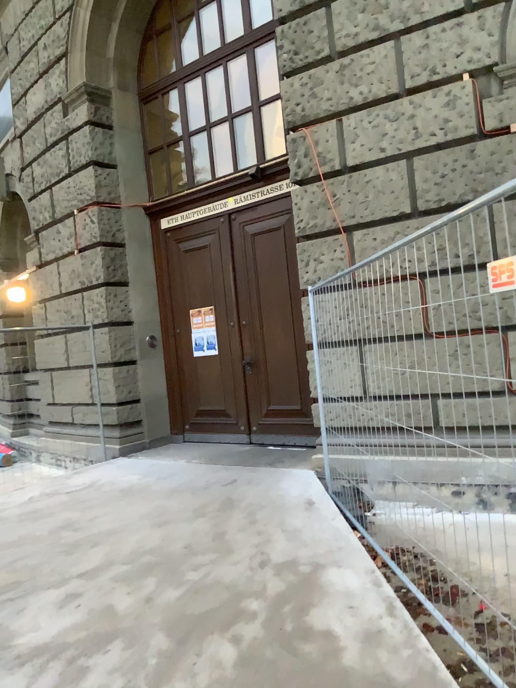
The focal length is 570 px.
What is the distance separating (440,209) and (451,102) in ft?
2.85

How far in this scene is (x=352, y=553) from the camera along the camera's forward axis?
11.3ft

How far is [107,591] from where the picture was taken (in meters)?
3.25

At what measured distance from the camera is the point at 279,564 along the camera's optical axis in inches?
134

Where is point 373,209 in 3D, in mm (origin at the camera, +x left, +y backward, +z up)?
(-1006, -4918, 1093)

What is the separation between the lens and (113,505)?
481 cm

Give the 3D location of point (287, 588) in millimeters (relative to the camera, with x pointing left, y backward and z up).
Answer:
(-167, -3098, -1368)

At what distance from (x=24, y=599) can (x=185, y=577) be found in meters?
0.91

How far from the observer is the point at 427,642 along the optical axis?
9.22ft

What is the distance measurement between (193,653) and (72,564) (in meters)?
1.45

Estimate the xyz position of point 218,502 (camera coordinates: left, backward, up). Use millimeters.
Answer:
(319, -4656, -1355)

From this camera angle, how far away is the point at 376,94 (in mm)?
4918

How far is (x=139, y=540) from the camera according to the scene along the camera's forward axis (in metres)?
4.00

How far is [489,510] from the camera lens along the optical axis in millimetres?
2213

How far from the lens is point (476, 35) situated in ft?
14.7

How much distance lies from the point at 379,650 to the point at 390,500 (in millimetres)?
863
